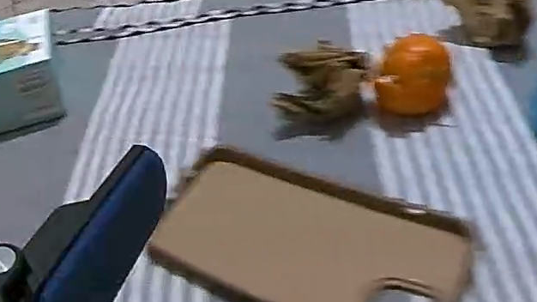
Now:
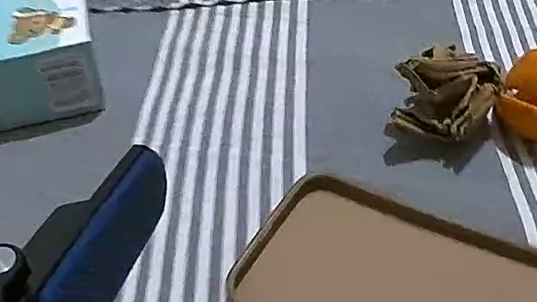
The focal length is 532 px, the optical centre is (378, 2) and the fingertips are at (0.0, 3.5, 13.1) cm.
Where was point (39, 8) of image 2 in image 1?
[12, 38]
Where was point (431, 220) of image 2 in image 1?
[307, 180]
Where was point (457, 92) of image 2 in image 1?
[324, 76]
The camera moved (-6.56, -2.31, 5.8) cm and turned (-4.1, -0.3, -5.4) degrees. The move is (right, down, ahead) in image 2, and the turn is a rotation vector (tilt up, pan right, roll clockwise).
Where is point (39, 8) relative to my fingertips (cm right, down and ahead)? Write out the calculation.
Match in image 1: (12, 38)
Lens distortion: noticeable, but triangulation still works here
Without the rotation = (12, 38) rotated by (4.1, 0.3, 5.4) degrees = (16, -34)
Shift in y = -34 - 8 = -42 px
Pixels from centre = -34 - 2 = -36 px
Depth = (focal length × move down - pixels from centre × move ahead) / shift = (532 × (-2.31) - (-36) × 5.8) / (-42) = (-1228.92 - (-208.8)) / (-42) = -1020.12 / (-42) = 24.3 cm
Right of the camera ≈ -18.1 cm
Down from the camera ≈ 0.3 cm
Offset = (right, down, depth) - fingertips = (-18.1, 0.3, 24.3) - (0.0, 3.5, 13.1) = (-18.1, -3.2, 11.2) cm
Between the fingers? no
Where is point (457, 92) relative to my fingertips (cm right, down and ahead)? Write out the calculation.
Match in image 1: (324, 76)
Lens distortion: small
Without the rotation = (324, 76) rotated by (4.1, 0.3, 5.4) degrees = (322, 32)
Shift in x = 322 - 457 = -135 px
Pixels from centre = 322 - 378 = -56 px
Depth = (focal length × move right - pixels from centre × move ahead) / shift = (532 × (-6.56) - (-56) × 5.8) / (-135) = (-3489.92 - (-324.8)) / (-135) = -3165.12 / (-135) = 23.4 cm
Right of the camera = (x - centre x) × depth / focal length = (457 - 378) × 23.4 / 532 = 3.5 cm
Down from the camera = (y - centre y) × depth / focal length = (92 - 2) × 23.4 / 532 = 4.0 cm
Offset = (right, down, depth) - fingertips = (3.5, 4.0, 23.4) - (0.0, 3.5, 13.1) = (3.5, 0.5, 10.3) cm
Between the fingers? no
